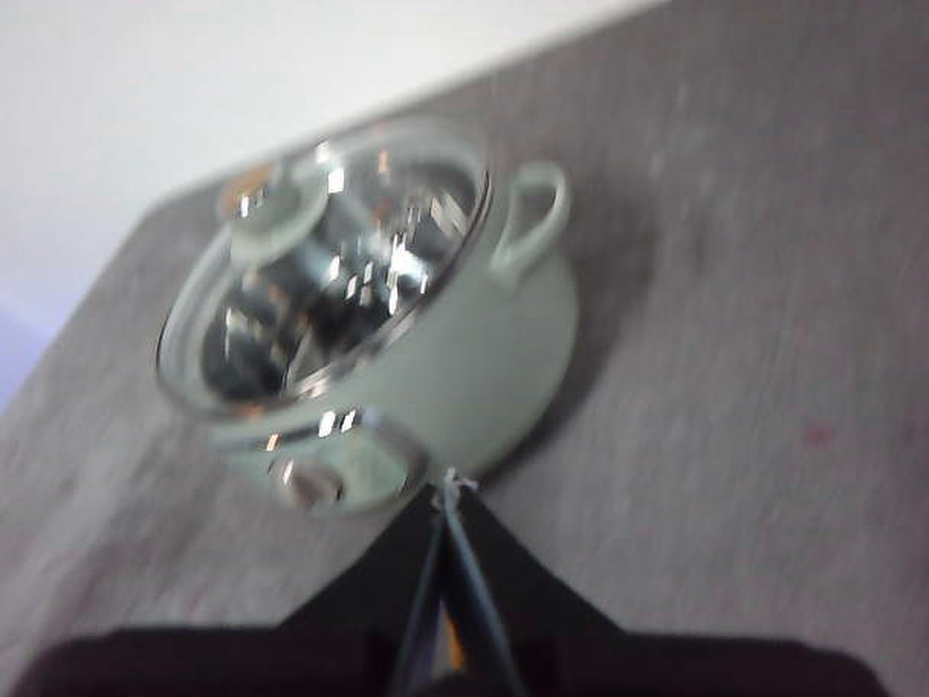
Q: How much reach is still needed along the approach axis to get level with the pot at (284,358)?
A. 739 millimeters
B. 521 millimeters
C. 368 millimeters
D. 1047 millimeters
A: C
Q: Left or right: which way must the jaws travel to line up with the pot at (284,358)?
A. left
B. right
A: A
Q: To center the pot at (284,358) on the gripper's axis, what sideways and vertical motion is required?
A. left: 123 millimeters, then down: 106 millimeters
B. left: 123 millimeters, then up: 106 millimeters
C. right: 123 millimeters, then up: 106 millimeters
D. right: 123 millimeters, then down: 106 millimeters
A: A
